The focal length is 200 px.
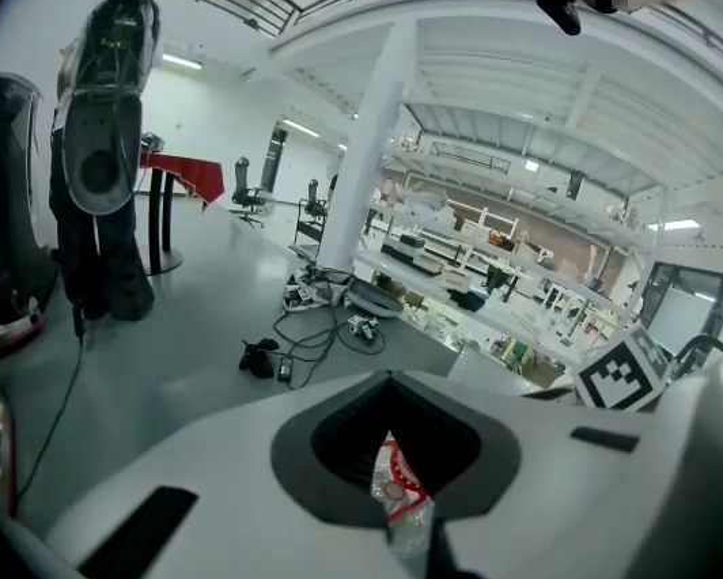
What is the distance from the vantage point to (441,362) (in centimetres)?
116.8

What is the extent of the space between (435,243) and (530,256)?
17.882ft

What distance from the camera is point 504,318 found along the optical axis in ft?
3.91

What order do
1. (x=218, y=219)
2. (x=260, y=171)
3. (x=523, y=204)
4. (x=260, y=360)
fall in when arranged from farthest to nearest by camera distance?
(x=260, y=171) > (x=218, y=219) > (x=523, y=204) > (x=260, y=360)

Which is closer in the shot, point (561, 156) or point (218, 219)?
point (561, 156)

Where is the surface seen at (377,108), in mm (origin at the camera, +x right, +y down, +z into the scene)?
(81, -1306, 1155)

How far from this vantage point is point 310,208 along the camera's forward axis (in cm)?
454.5

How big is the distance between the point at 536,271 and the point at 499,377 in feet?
2.05

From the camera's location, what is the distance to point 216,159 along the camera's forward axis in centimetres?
321.3

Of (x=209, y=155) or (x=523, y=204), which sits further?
(x=209, y=155)

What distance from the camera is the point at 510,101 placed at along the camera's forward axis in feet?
4.90

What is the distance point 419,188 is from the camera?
140.5 cm

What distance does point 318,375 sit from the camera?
0.89m

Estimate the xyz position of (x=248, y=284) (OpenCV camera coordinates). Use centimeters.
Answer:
(-79.3, -2.2, 136.4)

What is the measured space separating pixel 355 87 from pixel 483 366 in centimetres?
421.3

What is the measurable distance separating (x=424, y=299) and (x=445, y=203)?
40.66 inches

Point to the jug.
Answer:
[398,483]

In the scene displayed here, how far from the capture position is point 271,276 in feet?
5.13
